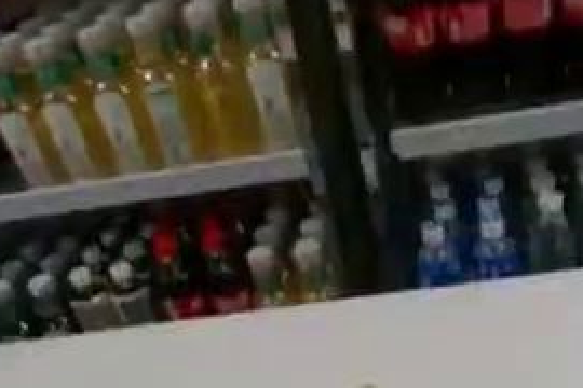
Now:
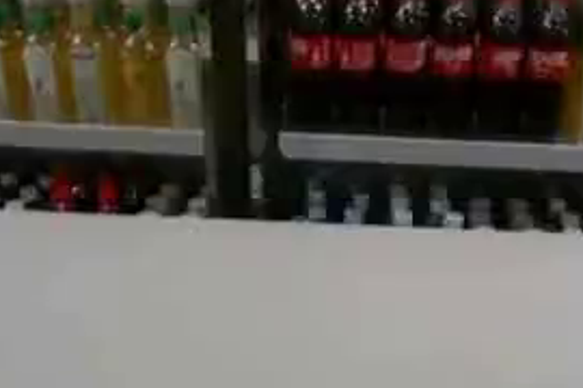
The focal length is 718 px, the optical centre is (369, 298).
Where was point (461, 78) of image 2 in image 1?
out of view
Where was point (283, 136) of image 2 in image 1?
[395, 136]
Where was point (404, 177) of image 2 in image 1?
[541, 148]
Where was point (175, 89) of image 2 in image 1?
[265, 107]
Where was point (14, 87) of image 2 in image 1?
[93, 143]
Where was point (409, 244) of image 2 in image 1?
out of view
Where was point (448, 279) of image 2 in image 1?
out of view
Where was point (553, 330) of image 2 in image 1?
out of view
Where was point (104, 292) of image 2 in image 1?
out of view
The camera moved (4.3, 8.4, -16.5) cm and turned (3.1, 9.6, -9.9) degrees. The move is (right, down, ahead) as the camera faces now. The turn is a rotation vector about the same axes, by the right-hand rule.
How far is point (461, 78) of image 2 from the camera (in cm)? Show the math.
Match in image 1: out of view, so can't triangulate
Depth by eye ≈ 107.7 cm
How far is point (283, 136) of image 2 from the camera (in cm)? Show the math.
Match in image 1: (395, 136)
Lens distortion: small
Without the rotation = (395, 136) rotated by (-3.1, -9.6, 9.9) degrees = (299, 172)
Parallax in y = 172 − 136 = 36 px
Pixels from centre = 172 − 298 = -126 px
Depth = (focal length × move down − pixels from centre × move ahead) ÷ parallax = (718 × 8.4 − (-126) × (-16.5)) ÷ 36 = (6031.2 − 2079) ÷ 36 = 3952.2 ÷ 36 = 109.8 cm
